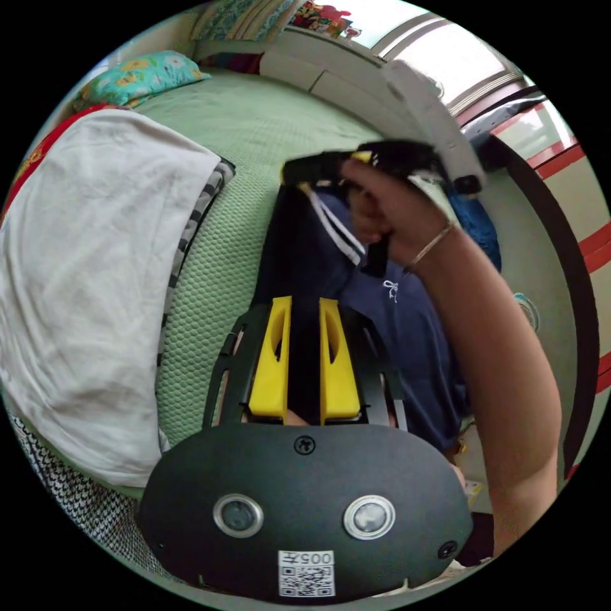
Input: Quick check: how far is the spot at pixel (410, 455) from the spot at pixel (296, 256), in cm?
Output: Approx. 21.5 cm.
Input: Quick check: how far is the spot at pixel (200, 382) from the spot at pixel (204, 226), in cm?
Output: Approx. 17.8 cm.
Input: Quick check: how far is the spot at pixel (307, 254) from the spot at pixel (443, 378), in cm?
Output: Approx. 38.3 cm.
